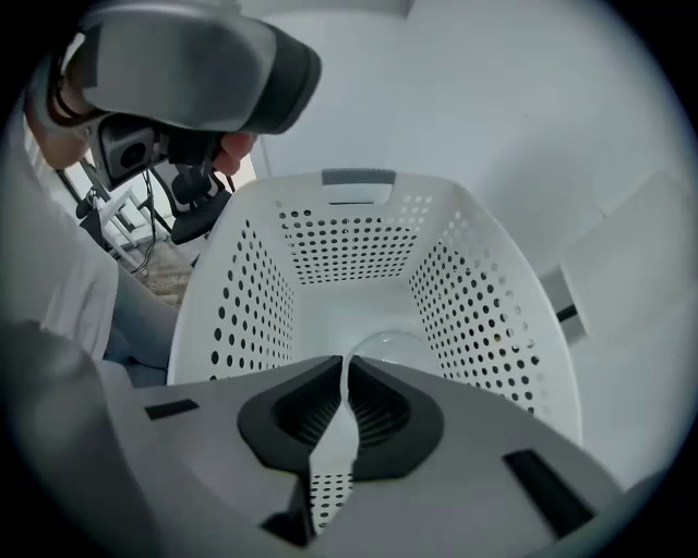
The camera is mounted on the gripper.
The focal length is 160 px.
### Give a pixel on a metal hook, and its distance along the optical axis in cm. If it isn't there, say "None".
None

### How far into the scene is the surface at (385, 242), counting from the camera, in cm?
24.2 cm

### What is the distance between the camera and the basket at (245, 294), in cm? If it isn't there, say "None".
14.5 cm

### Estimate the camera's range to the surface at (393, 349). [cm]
26.6 cm

